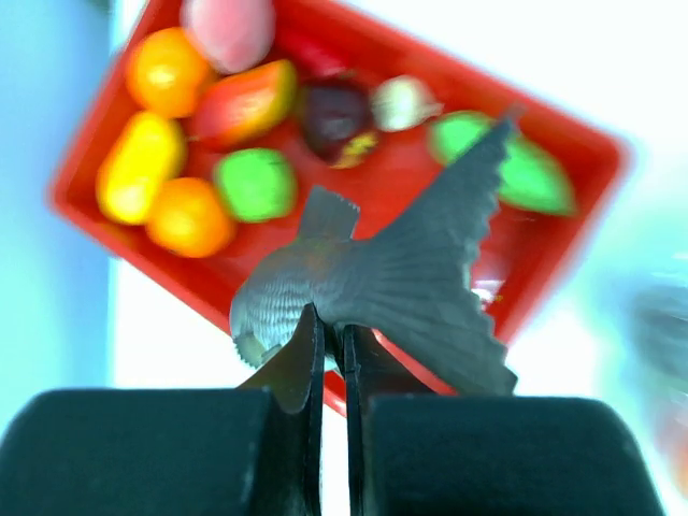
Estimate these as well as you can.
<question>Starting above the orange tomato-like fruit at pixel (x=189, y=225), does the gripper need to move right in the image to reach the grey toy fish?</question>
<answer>yes</answer>
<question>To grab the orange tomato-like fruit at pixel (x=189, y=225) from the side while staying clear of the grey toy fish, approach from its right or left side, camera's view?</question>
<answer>left</answer>
